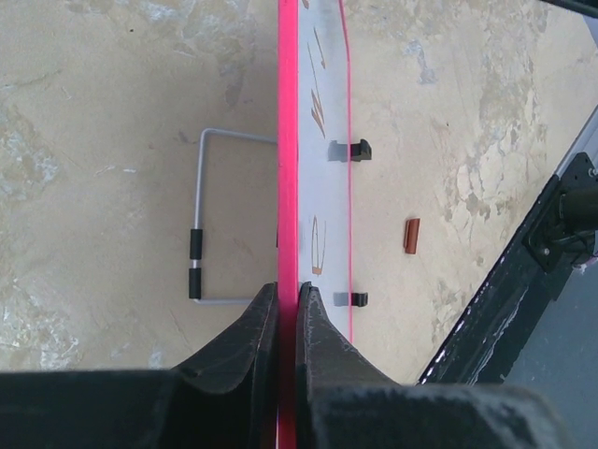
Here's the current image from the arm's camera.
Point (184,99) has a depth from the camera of 353 millimetres.
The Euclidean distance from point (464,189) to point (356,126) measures 174 millimetres.
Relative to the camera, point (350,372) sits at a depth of 75 millimetres.
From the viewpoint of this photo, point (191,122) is 355 millimetres away.
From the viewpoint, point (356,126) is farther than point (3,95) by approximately 136 millimetres.
